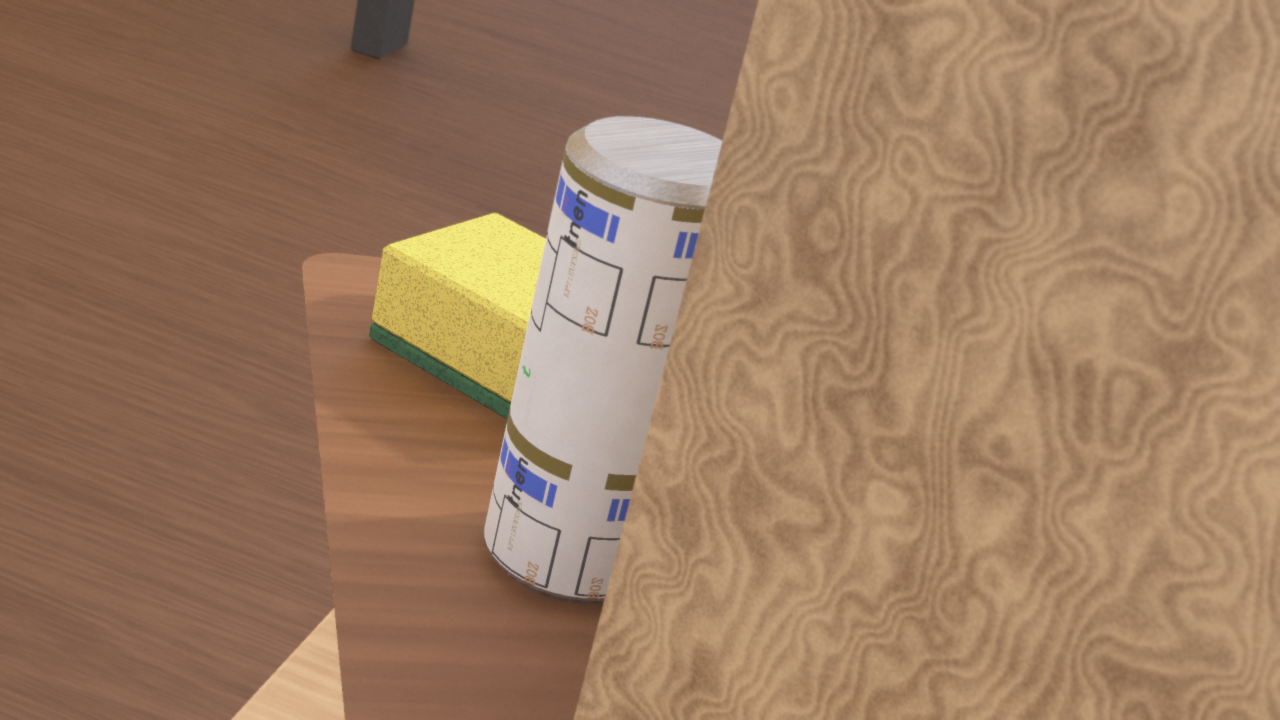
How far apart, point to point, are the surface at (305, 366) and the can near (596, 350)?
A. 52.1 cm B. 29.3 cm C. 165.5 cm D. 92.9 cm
C
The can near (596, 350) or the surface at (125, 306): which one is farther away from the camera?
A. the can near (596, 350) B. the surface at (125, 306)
B
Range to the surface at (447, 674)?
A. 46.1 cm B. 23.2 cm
A
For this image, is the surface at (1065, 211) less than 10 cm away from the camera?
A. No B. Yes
A
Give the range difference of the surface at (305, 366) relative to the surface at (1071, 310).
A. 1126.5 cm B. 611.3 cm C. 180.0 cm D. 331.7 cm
C
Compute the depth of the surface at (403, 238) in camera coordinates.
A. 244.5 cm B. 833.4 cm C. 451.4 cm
A
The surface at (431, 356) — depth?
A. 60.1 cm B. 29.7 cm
A
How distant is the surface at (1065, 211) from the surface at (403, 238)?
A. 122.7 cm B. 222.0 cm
B
